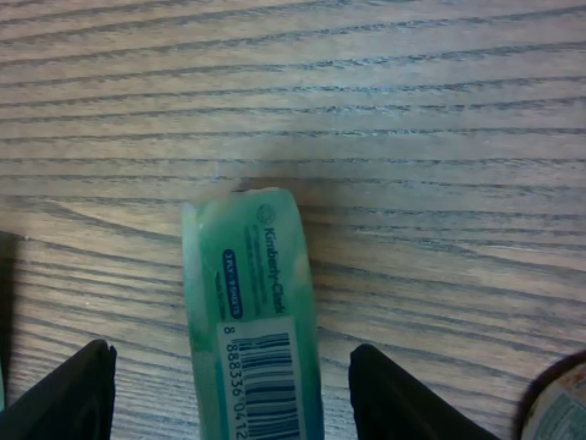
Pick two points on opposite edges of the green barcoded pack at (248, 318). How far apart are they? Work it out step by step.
Actual size ≈ 2.7 cm
Opposite edges: (189, 325), (315, 311)
Size in the image = √((315 − 189)² + (325 − 311)²) = 127 px
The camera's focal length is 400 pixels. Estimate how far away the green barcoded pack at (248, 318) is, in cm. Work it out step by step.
Depth = focal length × actual size ÷ size in the image = 400 × 2.7 ÷ 127 = 8.5 cm
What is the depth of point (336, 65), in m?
0.13
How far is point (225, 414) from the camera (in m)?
0.08
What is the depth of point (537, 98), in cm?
11.8
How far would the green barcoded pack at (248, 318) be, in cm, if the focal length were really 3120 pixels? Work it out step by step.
Depth = focal length × actual size ÷ size in the image = 3120 × 2.7 ÷ 127 = 66.3 cm
